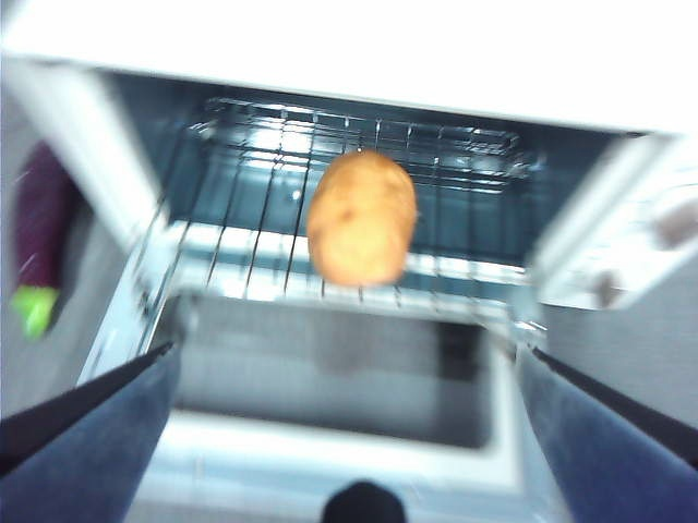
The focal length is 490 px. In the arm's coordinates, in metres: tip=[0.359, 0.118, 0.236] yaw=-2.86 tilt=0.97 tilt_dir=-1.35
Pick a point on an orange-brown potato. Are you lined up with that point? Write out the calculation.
Orange-brown potato: pixel (360, 217)
Spot straight below the gripper: (323, 491)
Gap right in the picture ≈ 0.009 m
Gap up in the picture ≈ 0.110 m
Picture right, in the arm's axes = (cos(yaw), sin(yaw)) = (cos(-2.86), sin(-2.86)) = (-0.961, -0.278)
Picture up, in the arm's axes = (-sin(yaw), cos(yaw)) = (0.278, -0.961)
Move = gap right × picture right + gap up × picture up = 0.009 × (-0.961, -0.278) + 0.110 × (0.278, -0.961) = (0.022, -0.108) m
New position = tip + move = (0.359, 0.118) + (0.022, -0.108) = (0.381, 0.010) m
Length of the move = √(0.022² + (-0.108)²) = 0.110 m
Lined up (within 0.02 m)? 0.110 ≥ 0.02, so no
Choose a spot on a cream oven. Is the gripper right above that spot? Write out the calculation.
Cream oven: pixel (327, 45)
Spot straight below the gripper: (323, 491)
Gap right in the picture ≈ -0.013 m
Gap up in the picture ≈ 0.149 m
Picture right, in the arm's axes = (cos(yaw), sin(yaw)) = (cos(-2.86), sin(-2.86)) = (-0.961, -0.278)
Picture up, in the arm's axes = (-sin(yaw), cos(yaw)) = (0.278, -0.961)
Move = gap right × picture right + gap up × picture up = -0.013 × (-0.961, -0.278) + 0.149 × (0.278, -0.961) = (0.054, -0.140) m
New position = tip + move = (0.359, 0.118) + (0.054, -0.140) = (0.413, -0.022) m
Length of the move = √(0.054² + (-0.140)²) = 0.150 m
Lined up (within 0.02 m)? 0.150 ≥ 0.02, so no
